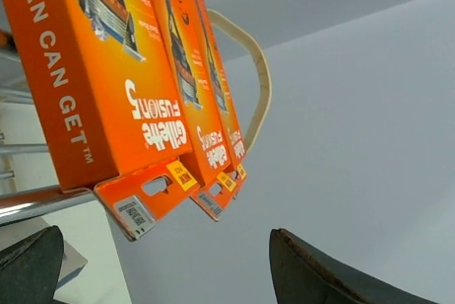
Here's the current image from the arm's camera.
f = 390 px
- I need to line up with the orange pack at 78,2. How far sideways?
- left 3.4 centimeters
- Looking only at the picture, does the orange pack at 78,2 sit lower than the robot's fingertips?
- no
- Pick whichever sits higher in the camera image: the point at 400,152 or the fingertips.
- the point at 400,152
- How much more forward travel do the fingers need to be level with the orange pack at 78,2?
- around 6.4 centimeters
